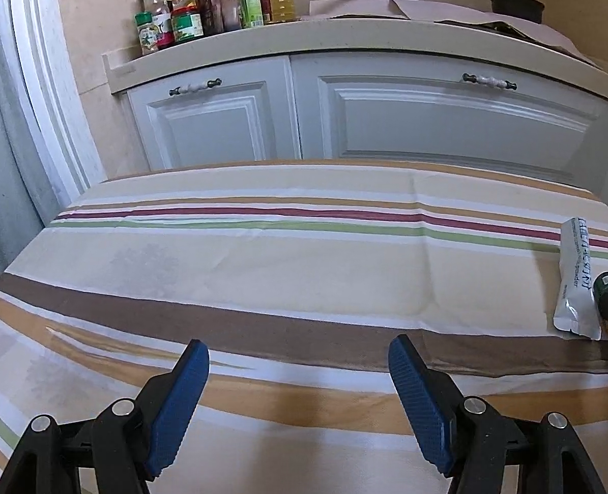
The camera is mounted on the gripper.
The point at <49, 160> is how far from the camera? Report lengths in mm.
432 millimetres

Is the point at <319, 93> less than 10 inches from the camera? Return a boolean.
false

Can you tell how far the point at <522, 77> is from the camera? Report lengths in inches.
17.6 inches

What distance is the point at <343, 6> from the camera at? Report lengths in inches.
21.8 inches

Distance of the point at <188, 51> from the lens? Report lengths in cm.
51.1 centimetres

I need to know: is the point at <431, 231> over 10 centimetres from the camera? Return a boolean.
true

